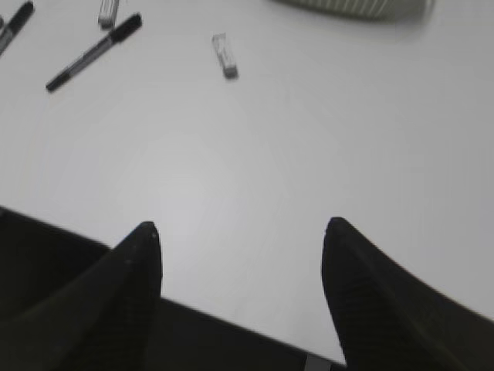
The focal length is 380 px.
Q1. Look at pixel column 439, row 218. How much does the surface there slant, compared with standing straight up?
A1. 90 deg

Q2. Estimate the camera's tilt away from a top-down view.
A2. 25 deg

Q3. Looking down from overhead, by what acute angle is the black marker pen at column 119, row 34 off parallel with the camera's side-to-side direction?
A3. 50 deg

